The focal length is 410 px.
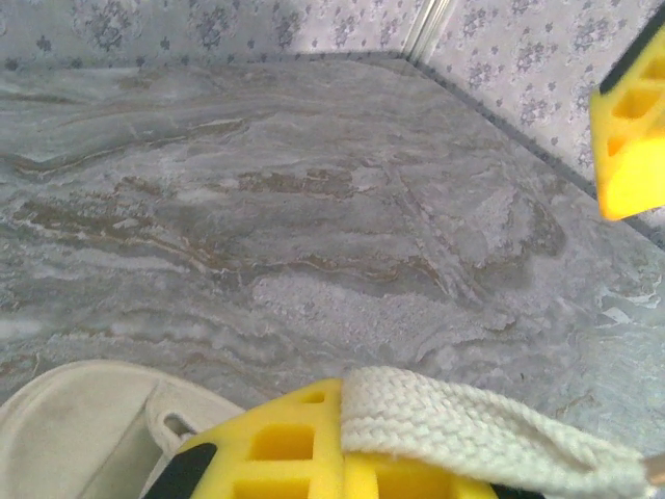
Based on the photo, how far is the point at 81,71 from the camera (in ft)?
1.261

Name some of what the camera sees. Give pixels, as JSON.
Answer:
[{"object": "white braided lace", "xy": [469, 432]}]

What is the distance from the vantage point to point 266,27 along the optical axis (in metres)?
0.522

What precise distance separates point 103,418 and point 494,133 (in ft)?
2.098

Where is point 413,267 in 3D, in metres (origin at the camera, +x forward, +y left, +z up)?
(0.356, -0.066, -0.015)

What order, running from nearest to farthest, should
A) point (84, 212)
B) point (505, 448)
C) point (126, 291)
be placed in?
point (505, 448), point (126, 291), point (84, 212)

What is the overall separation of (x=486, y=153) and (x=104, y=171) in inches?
18.79

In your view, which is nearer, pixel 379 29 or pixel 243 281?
pixel 243 281

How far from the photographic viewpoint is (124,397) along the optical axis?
16.4 centimetres

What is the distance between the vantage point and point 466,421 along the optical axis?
6.4 cm

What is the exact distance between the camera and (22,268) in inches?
9.33

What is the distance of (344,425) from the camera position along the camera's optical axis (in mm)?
65

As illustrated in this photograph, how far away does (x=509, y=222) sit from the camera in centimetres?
46.5

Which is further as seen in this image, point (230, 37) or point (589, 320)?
point (230, 37)

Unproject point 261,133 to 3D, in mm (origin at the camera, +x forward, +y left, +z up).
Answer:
(417, 78, 119)

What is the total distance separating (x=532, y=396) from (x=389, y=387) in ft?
0.933

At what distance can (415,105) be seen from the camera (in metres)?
0.603

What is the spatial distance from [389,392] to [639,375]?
1.319 ft
